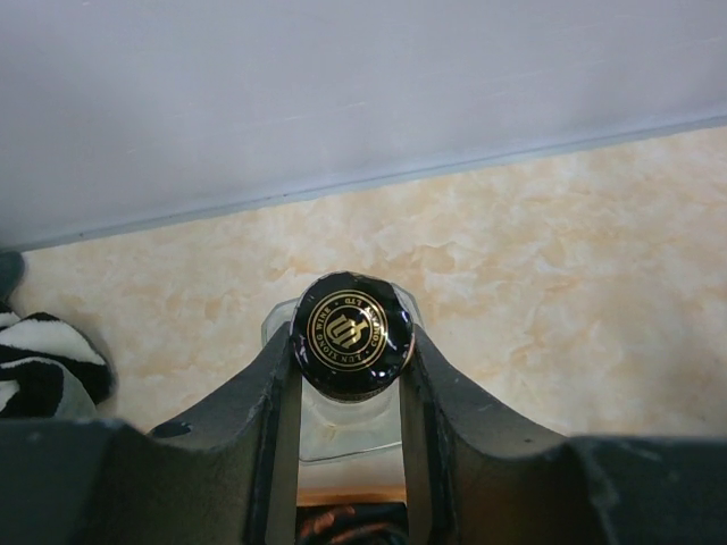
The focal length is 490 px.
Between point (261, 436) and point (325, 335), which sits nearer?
point (261, 436)

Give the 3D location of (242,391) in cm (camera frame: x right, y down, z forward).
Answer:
(-2.3, 2.2, 9.2)

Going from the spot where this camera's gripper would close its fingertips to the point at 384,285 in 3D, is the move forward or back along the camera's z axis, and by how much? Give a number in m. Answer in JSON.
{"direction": "back", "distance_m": 0.039}

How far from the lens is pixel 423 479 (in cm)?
8.4

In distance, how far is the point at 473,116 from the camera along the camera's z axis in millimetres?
417

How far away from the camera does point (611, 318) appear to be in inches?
15.82

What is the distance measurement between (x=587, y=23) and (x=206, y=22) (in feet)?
0.844

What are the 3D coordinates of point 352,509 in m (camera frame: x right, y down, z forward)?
(-0.007, 0.149, 0.308)

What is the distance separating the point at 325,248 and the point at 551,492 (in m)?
0.406

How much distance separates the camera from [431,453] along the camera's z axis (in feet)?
0.242

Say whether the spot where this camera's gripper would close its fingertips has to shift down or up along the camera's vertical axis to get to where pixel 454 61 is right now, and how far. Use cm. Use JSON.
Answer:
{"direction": "up", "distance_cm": 17.2}

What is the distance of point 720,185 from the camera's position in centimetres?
43.1

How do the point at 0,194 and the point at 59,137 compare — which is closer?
the point at 59,137

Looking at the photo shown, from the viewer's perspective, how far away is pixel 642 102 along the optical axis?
0.435m

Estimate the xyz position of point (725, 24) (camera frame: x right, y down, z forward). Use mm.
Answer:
(267, -184, 365)

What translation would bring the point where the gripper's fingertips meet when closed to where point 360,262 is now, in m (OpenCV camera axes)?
(0.000, -0.028, 0.284)

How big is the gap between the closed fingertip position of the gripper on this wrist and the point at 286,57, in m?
0.245

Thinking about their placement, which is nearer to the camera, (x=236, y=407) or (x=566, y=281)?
(x=236, y=407)

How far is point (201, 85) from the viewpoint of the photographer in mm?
335

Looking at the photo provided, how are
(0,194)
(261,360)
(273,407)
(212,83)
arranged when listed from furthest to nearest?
(0,194), (212,83), (261,360), (273,407)

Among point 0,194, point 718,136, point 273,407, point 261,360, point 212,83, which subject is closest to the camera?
point 273,407

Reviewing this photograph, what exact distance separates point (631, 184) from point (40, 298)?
548 mm

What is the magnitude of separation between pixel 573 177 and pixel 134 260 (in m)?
0.409

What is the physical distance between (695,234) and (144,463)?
489mm

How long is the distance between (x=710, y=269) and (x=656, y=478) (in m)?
0.462

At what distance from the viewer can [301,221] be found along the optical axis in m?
0.450

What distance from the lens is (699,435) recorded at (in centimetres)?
3.4
